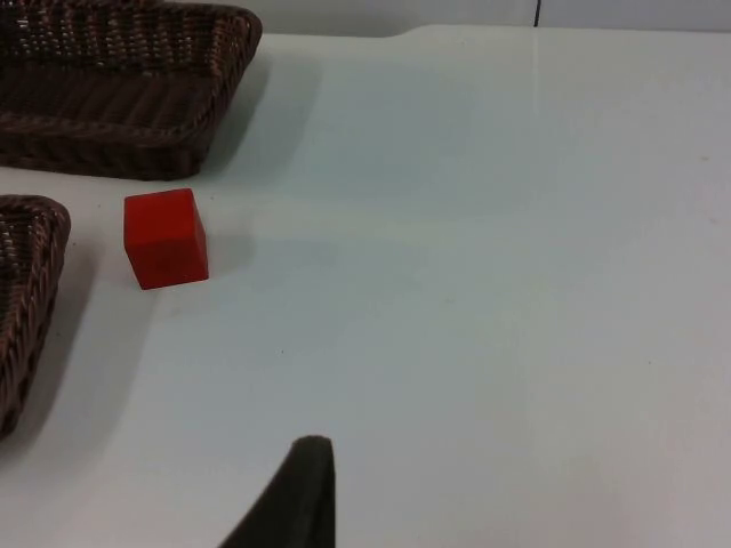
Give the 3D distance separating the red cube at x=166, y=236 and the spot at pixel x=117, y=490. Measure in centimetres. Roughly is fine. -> Around 16 centimetres
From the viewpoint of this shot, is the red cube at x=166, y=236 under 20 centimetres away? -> No
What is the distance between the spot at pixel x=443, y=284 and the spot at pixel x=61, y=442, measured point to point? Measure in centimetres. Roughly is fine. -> Around 27 centimetres
